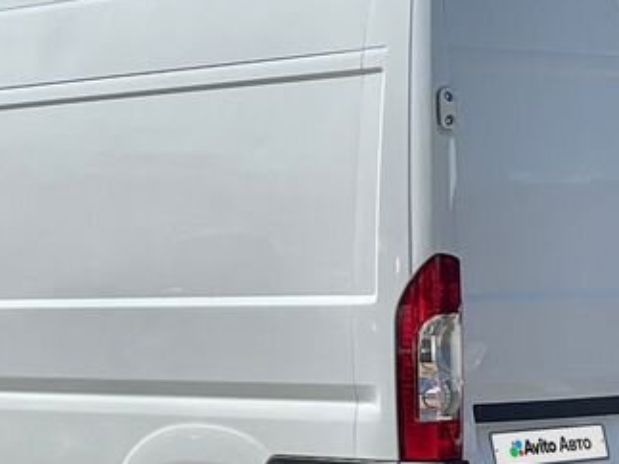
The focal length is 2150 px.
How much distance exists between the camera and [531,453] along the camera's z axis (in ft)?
22.3

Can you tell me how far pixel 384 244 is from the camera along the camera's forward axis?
663 cm

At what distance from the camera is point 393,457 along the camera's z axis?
6.55 metres

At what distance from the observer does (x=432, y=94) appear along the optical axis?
6.64m

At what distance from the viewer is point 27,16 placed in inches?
312

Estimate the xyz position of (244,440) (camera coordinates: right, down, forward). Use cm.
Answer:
(-21, 68, 698)

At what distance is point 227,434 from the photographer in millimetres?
7040

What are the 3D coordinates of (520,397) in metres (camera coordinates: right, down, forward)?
(0.66, 0.52, 6.77)

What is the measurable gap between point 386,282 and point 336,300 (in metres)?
0.21

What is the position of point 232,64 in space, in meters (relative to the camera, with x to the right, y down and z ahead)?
(-0.26, -0.56, 7.17)

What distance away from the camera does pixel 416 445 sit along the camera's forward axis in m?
6.52

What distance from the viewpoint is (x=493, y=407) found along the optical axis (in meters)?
6.68

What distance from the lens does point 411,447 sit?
6525 mm
